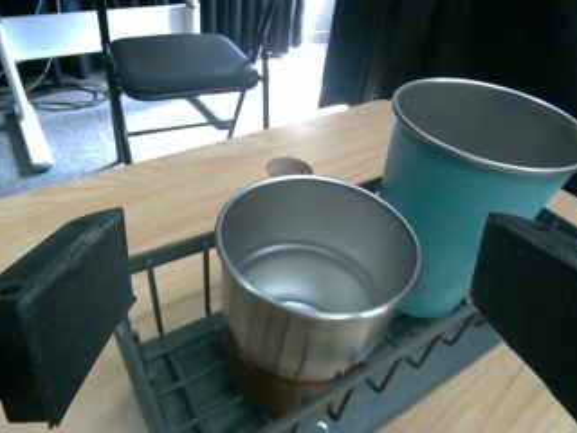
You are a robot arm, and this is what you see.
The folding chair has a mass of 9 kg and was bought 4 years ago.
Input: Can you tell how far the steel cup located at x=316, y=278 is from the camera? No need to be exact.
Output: About 0.2 metres.
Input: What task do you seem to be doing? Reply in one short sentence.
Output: I seem to be picking up or placing a cup at the dark rack.
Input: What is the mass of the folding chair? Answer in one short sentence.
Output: The folding chair has a mass of 9 kg.
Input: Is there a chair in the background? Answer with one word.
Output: Yes
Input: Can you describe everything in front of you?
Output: Two metal cups, one silver and one teal on the outside, are in a dark wire rack on a light wooden table. Black gripper fingers show at the left and right edges of the view. Behind the table are a black folding chair, a white-legged piece of furniture and dark curtains.
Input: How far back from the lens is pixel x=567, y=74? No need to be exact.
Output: About 1.2 metres from the camera.
